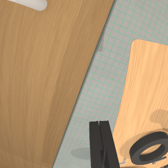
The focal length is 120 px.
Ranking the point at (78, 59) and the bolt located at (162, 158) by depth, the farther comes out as the point at (78, 59).
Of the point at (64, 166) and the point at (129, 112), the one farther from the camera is the point at (64, 166).
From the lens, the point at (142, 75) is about 18.1 cm away.
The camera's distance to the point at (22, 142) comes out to 118.3 cm.
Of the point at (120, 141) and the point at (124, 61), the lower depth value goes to the point at (124, 61).
